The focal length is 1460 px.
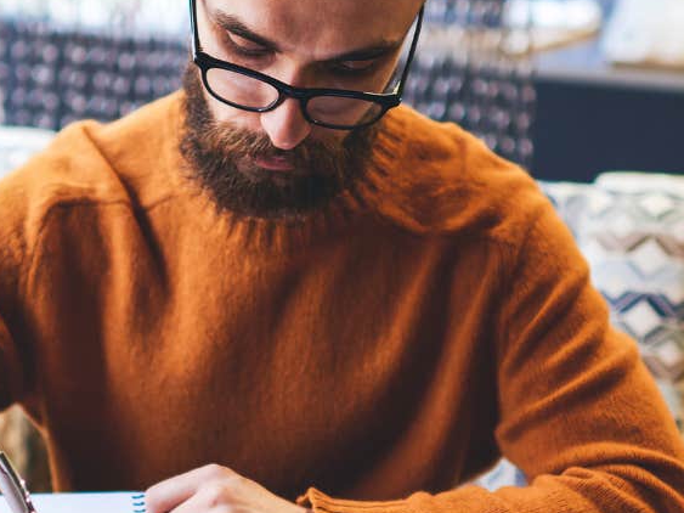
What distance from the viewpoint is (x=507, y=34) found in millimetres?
2746

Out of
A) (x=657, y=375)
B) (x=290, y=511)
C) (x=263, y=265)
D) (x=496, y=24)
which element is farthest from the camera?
(x=496, y=24)

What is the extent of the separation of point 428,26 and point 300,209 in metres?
2.19

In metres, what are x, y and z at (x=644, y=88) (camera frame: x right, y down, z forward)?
(0.61, -0.34, 3.03)

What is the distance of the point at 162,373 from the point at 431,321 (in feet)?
0.80

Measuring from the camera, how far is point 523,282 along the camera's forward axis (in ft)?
4.22

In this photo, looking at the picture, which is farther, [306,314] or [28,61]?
[28,61]

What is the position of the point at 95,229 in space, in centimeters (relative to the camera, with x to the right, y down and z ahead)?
(-22, -2, 130)

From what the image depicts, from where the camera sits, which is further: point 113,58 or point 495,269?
point 113,58

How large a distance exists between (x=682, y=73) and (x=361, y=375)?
7.70ft

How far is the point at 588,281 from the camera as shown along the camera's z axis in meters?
1.30

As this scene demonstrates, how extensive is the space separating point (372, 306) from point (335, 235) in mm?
72

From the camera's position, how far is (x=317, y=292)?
128 centimetres

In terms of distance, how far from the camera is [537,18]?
13.8 feet

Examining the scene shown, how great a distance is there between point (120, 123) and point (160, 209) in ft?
0.37

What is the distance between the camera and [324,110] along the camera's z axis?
1174mm

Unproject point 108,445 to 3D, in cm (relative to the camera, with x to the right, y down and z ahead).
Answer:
(-22, 17, 135)

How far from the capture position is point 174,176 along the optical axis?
4.29 ft

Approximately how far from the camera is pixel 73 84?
318 cm

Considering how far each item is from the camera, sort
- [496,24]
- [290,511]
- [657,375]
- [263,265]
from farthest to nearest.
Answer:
[496,24], [657,375], [263,265], [290,511]

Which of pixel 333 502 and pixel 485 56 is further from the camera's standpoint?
pixel 485 56

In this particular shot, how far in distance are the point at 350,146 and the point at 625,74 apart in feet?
6.64

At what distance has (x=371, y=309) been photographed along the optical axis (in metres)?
1.29
